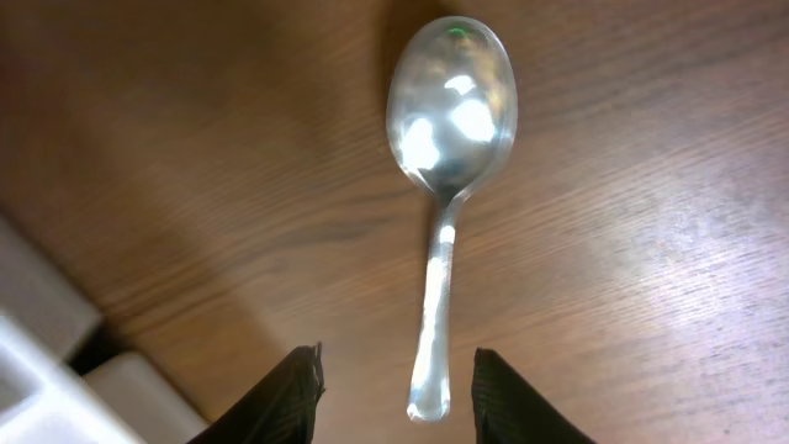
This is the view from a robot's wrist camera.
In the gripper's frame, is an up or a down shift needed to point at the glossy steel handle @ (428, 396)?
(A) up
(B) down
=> (B)
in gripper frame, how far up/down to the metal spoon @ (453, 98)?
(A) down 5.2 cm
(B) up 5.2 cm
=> (B)
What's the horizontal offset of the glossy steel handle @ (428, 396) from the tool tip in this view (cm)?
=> Right 1.9 cm.
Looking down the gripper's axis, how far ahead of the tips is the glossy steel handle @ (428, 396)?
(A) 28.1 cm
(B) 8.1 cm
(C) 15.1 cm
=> (B)
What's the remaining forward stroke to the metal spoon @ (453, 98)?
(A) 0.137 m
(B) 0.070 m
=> (B)
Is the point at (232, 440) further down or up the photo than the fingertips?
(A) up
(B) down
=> (B)
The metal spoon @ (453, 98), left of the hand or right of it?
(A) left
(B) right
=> (B)
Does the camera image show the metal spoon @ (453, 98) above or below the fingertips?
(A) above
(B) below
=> (A)
